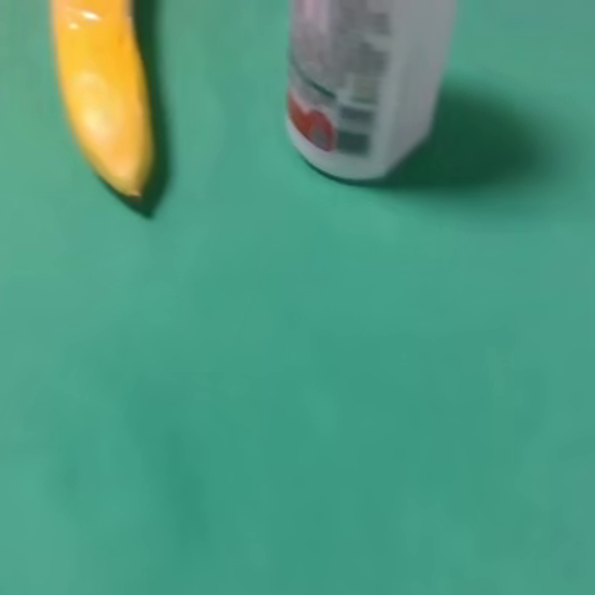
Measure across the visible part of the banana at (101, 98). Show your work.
Real size ≈ 3.2 cm
Endpoints: (65, 105), (148, 90)
Size in the image = √((148 - 65)² + (105 - 90)²) = 84 px
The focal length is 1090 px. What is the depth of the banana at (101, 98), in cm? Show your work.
Depth = focal length · real size / size in the image = 1090 · 3.2 / 84 = 41.5 cm
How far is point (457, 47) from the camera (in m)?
0.464
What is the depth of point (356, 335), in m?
0.399
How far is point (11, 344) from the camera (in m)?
0.391
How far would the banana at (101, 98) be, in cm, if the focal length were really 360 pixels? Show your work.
Depth = focal length · real size / size in the image = 360 · 3.2 / 84 = 13.7 cm
